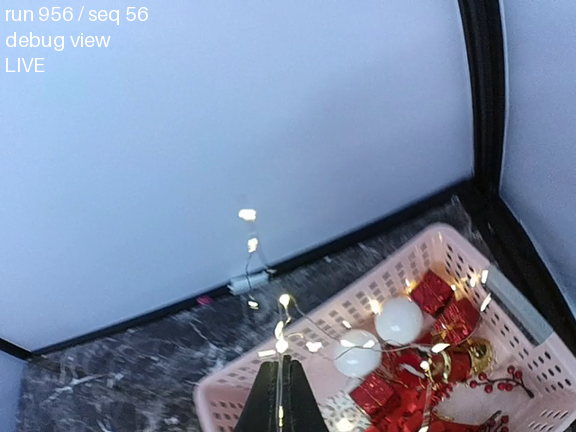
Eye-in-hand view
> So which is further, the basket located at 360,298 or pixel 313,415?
the basket located at 360,298
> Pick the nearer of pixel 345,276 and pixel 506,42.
pixel 506,42
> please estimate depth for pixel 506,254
30.1 cm
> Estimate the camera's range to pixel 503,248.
30.7 cm
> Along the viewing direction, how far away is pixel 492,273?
20.6 cm
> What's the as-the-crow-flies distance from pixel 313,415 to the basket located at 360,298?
22.4 cm
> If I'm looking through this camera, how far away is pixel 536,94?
20.3 cm
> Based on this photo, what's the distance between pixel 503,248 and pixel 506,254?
1.0 cm
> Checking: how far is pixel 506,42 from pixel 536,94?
5.7 cm
